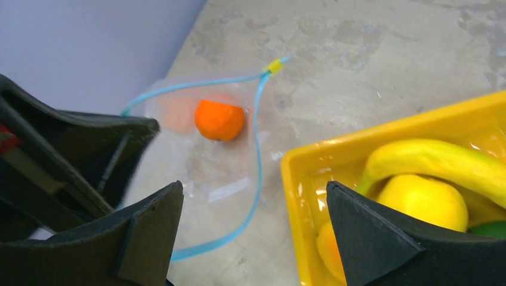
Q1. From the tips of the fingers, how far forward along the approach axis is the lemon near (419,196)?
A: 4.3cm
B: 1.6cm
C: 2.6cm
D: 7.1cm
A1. A: 4.3cm

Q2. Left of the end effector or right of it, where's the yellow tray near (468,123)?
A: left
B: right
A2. B: right

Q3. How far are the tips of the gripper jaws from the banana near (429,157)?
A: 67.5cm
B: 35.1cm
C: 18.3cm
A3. C: 18.3cm

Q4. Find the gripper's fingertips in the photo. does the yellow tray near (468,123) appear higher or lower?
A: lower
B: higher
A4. B: higher

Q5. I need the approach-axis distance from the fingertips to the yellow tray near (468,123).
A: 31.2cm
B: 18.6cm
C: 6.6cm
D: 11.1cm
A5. D: 11.1cm

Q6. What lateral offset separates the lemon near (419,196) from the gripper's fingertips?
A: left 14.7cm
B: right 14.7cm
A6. B: right 14.7cm

